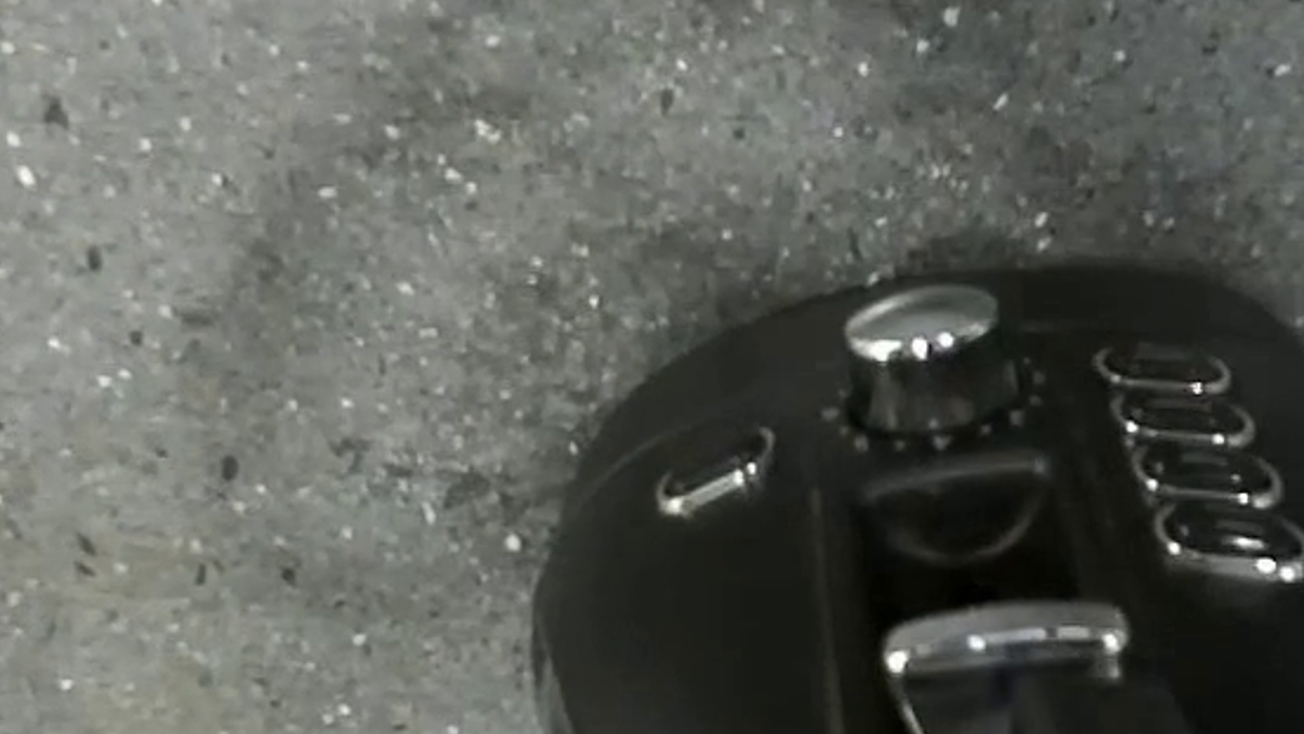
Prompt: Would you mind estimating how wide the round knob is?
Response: 22 mm

